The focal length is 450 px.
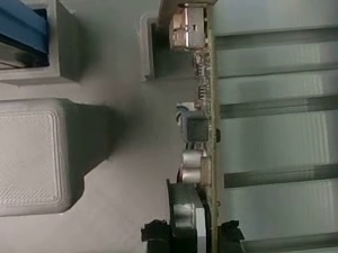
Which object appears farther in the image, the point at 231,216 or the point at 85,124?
the point at 231,216

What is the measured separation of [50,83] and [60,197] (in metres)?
0.14

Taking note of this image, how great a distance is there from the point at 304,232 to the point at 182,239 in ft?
0.45

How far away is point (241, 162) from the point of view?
256mm

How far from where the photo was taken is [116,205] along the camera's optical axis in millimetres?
252

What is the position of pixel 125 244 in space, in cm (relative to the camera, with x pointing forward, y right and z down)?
(25.3, -2.4, 6.6)

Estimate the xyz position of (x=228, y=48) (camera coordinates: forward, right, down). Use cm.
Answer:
(25.3, 3.4, -4.5)

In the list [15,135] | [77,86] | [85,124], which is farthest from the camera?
[77,86]

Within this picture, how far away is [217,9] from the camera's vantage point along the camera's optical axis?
25.1cm

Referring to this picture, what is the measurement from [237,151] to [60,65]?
0.362 feet

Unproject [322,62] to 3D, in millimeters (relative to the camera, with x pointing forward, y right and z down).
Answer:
(251, 88, -37)

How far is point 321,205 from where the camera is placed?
255 millimetres

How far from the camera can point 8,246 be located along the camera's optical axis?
0.25 metres

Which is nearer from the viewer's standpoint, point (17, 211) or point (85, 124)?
point (17, 211)

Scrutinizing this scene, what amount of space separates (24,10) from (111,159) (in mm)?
102

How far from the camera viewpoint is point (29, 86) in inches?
9.60

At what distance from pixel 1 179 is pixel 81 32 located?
0.494ft

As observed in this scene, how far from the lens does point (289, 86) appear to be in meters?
0.25

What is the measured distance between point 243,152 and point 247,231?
45 mm

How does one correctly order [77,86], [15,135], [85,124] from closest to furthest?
[15,135] → [85,124] → [77,86]

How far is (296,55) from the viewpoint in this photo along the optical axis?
0.25 meters

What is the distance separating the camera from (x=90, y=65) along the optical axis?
9.75 inches

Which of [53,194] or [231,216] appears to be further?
[231,216]
